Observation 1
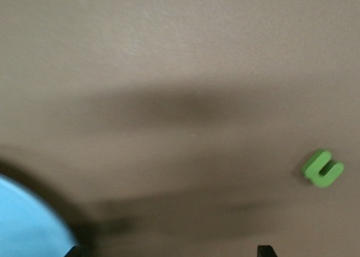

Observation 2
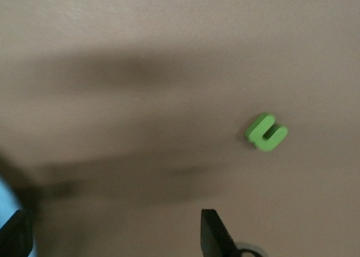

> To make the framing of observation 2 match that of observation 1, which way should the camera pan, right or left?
left
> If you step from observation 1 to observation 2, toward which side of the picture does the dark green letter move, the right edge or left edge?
left edge
